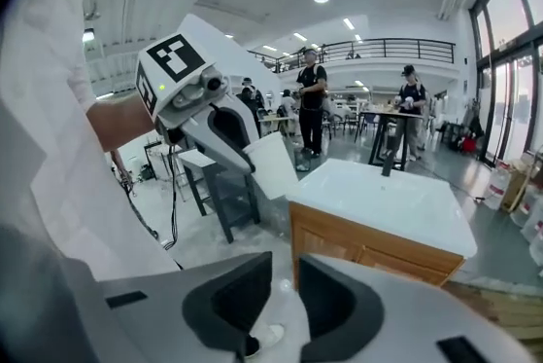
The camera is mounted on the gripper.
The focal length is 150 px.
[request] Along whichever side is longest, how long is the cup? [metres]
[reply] In real life, the cup is about 0.09 metres long.
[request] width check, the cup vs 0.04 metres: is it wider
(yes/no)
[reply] yes
